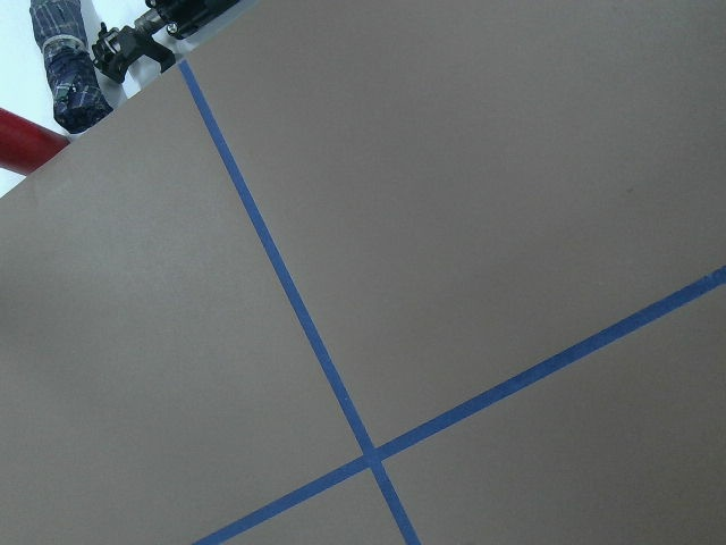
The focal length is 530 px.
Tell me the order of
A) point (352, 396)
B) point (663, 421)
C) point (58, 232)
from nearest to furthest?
point (663, 421) → point (352, 396) → point (58, 232)

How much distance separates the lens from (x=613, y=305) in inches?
14.53

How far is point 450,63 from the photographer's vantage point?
1.389 feet

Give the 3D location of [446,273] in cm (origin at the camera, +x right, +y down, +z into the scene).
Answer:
(6.4, -0.2, 40.5)

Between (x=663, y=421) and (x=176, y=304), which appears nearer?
(x=663, y=421)

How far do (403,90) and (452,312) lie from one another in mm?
186

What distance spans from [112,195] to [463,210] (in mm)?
333

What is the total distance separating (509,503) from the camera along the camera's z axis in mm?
373

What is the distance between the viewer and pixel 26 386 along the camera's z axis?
50.7cm

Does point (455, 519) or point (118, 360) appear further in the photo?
point (118, 360)

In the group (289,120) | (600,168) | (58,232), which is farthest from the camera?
(58,232)

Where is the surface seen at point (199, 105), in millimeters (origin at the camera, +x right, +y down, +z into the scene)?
(-152, -158, 488)

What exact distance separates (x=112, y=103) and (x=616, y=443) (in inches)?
25.14

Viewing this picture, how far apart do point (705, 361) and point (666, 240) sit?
0.278 feet

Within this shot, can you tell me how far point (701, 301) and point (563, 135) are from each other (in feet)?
0.49

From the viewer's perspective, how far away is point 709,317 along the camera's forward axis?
1.152ft

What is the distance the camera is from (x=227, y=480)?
43.7 centimetres

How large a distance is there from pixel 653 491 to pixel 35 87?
0.80 metres

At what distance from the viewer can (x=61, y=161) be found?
1.733 feet

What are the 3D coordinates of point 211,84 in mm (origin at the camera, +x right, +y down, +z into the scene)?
(-140, -176, 487)

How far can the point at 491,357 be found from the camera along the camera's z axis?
1.274ft

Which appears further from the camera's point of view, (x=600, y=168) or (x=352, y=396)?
(x=352, y=396)

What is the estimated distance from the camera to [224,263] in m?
0.46
